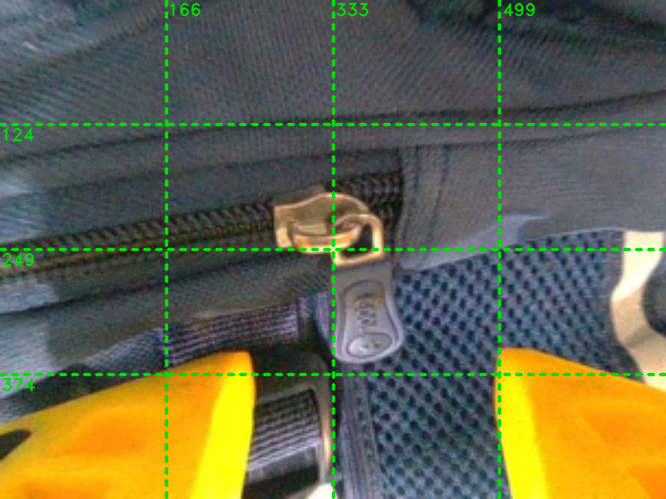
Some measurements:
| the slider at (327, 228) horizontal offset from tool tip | Left by 0.8 cm. |
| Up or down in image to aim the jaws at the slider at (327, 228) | Up. |
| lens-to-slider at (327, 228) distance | 8.5 cm. |
